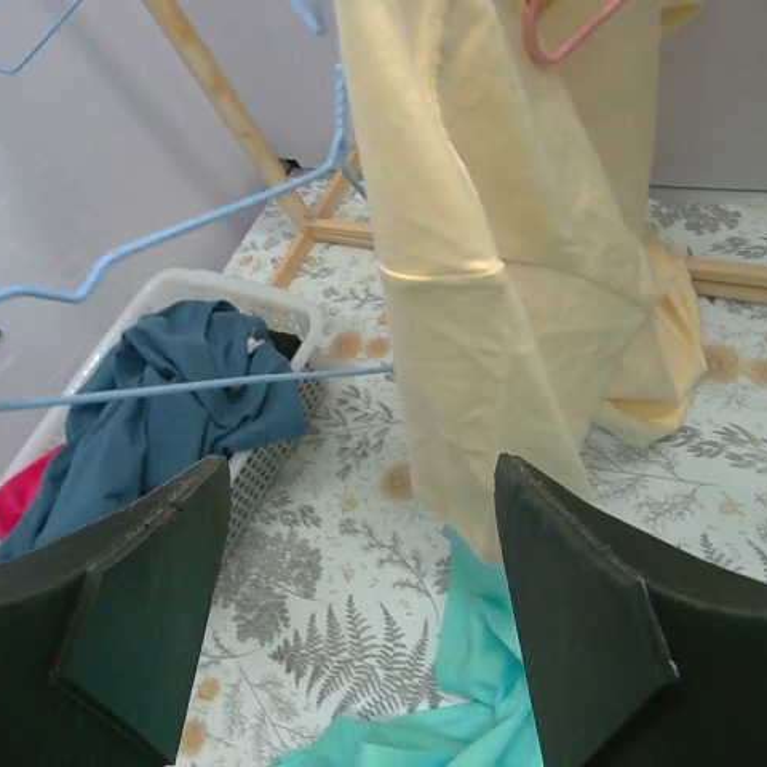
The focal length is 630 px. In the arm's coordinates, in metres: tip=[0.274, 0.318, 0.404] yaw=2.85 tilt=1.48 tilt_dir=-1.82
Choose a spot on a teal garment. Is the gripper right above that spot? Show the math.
Teal garment: pixel (486, 731)
Spot straight below the gripper: (579, 698)
Gap right in the image ~ -0.066 m
Gap up in the image ~ -0.019 m
Image right, in the arm's axes = (cos(yaw), sin(yaw)) = (cos(2.85), sin(2.85)) = (-0.958, 0.287)
Image up, in the arm's axes = (-sin(yaw), cos(yaw)) = (-0.287, -0.958)
Move = gap right * image right + gap up * image up = -0.066 * (-0.958, 0.287) + (-0.019) * (-0.287, -0.958) = (0.069, -0.001) m
New position = tip + move = (0.274, 0.318) + (0.069, -0.001) = (0.343, 0.317) m
Distance to move = sqrt(0.069**2 + (-0.001)**2) = 0.069 m
Lined up (within 0.02 m)? 0.069 >= 0.02, so no
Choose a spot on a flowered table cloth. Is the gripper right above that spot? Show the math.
Flowered table cloth: pixel (326, 614)
Spot straight below the gripper: (579, 698)
Gap right in the image ~ -0.200 m
Gap up in the image ~ 0.077 m
Image right, in the arm's axes = (cos(yaw), sin(yaw)) = (cos(2.85), sin(2.85)) = (-0.958, 0.287)
Image up, in the arm's axes = (-sin(yaw), cos(yaw)) = (-0.287, -0.958)
Move = gap right * image right + gap up * image up = -0.200 * (-0.958, 0.287) + 0.077 * (-0.287, -0.958) = (0.170, -0.131) m
New position = tip + move = (0.274, 0.318) + (0.170, -0.131) = (0.444, 0.187) m
Distance to move = sqrt(0.170**2 + (-0.131)**2) = 0.215 m
Lined up (within 0.02 m)? 0.215 >= 0.02, so no
